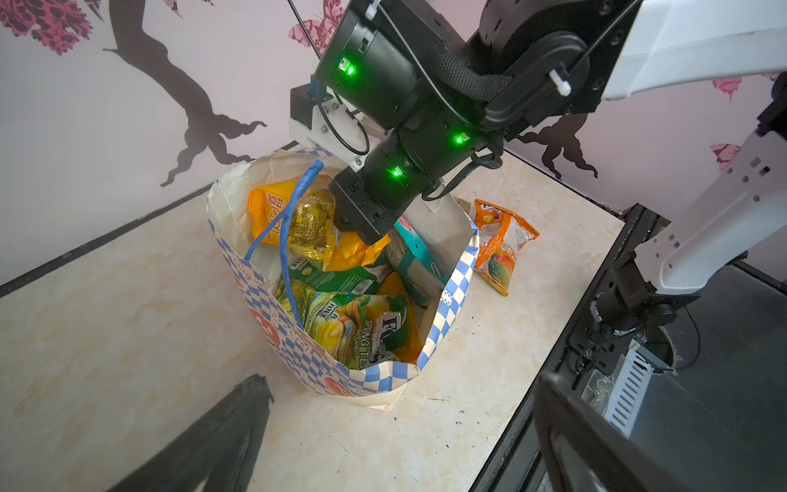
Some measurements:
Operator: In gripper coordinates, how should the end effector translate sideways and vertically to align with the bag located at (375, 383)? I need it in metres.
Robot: Left: 0.015 metres and down: 0.103 metres.
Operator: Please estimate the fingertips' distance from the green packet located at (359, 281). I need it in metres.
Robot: Approx. 0.363 metres.
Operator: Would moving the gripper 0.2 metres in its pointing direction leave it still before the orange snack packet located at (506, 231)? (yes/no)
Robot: Yes.
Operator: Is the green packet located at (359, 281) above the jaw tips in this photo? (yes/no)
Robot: Yes.
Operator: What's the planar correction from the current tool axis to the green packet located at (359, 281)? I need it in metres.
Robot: Left: 0.059 metres and down: 0.179 metres.
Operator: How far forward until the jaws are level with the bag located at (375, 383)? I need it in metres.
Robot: Approx. 0.080 metres.
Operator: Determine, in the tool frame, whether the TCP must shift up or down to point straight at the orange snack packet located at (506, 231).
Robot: Down.
